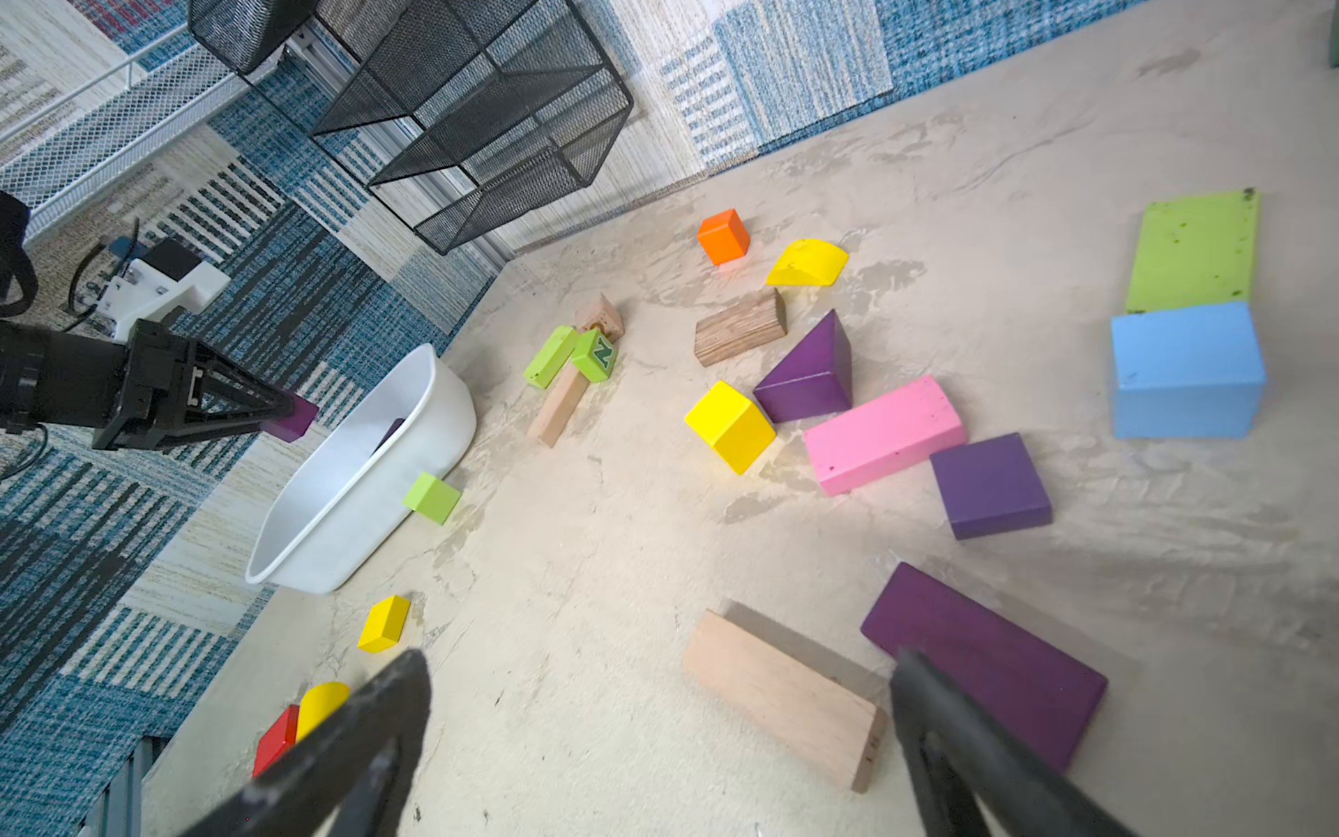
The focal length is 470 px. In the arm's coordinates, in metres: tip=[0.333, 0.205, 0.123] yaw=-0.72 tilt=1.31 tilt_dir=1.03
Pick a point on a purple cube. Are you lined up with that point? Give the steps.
Purple cube: pixel (992, 489)
Going straight down, the gripper lands at: (828, 777)
Offset right in the picture ≈ 0.080 m
Offset up in the picture ≈ 0.071 m
Picture right, in the arm's axes = (cos(yaw), sin(yaw)) = (cos(-0.72), sin(-0.72)) = (0.752, -0.659)
Picture up, in the arm's axes = (-sin(yaw), cos(yaw)) = (0.659, 0.752)
Move = offset right * picture right + offset up * picture up = 0.080 * (0.752, -0.659) + 0.071 * (0.659, 0.752) = (0.107, 0.001) m
Target = tip + move = (0.333, 0.205) + (0.107, 0.001) = (0.440, 0.206) m
Length of the move = sqrt(0.107^2 + 0.001^2) = 0.107 m
Lined up (within 0.02 m)? 0.107 >= 0.02, so no
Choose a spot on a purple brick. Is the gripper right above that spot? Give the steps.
Purple brick: pixel (1029, 684)
Going straight down, the gripper lands at: (828, 777)
Offset right in the picture ≈ 0.064 m
Offset up in the picture ≈ 0.015 m
Picture right, in the arm's axes = (cos(yaw), sin(yaw)) = (cos(-0.72), sin(-0.72)) = (0.752, -0.659)
Picture up, in the arm's axes = (-sin(yaw), cos(yaw)) = (0.659, 0.752)
Move = offset right * picture right + offset up * picture up = 0.064 * (0.752, -0.659) + 0.015 * (0.659, 0.752) = (0.058, -0.031) m
Target = tip + move = (0.333, 0.205) + (0.058, -0.031) = (0.391, 0.174) m
Length of the move = sqrt(0.058^2 + (-0.031)^2) = 0.066 m
Lined up (within 0.02 m)? 0.066 >= 0.02, so no
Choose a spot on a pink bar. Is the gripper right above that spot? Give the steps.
Pink bar: pixel (876, 440)
Going straight down, the gripper lands at: (828, 777)
Offset right in the picture ≈ 0.051 m
Offset up in the picture ≈ 0.107 m
Picture right, in the arm's axes = (cos(yaw), sin(yaw)) = (cos(-0.72), sin(-0.72)) = (0.752, -0.659)
Picture up, in the arm's axes = (-sin(yaw), cos(yaw)) = (0.659, 0.752)
Move = offset right * picture right + offset up * picture up = 0.051 * (0.752, -0.659) + 0.107 * (0.659, 0.752) = (0.109, 0.047) m
Target = tip + move = (0.333, 0.205) + (0.109, 0.047) = (0.442, 0.252) m
Length of the move = sqrt(0.109^2 + 0.047^2) = 0.119 m
Lined up (within 0.02 m)? 0.119 >= 0.02, so no
